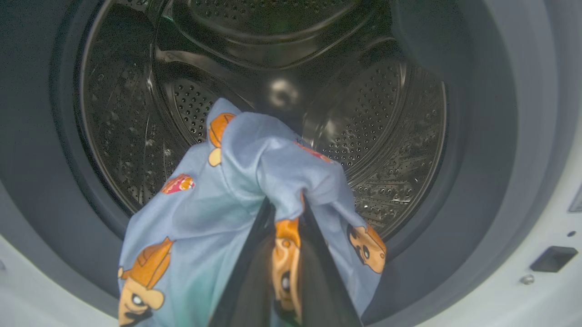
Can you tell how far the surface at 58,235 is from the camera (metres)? Roughly 0.15 m from the viewpoint.
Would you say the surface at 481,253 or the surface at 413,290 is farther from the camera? I'd go with the surface at 413,290.
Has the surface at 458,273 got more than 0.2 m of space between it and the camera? No
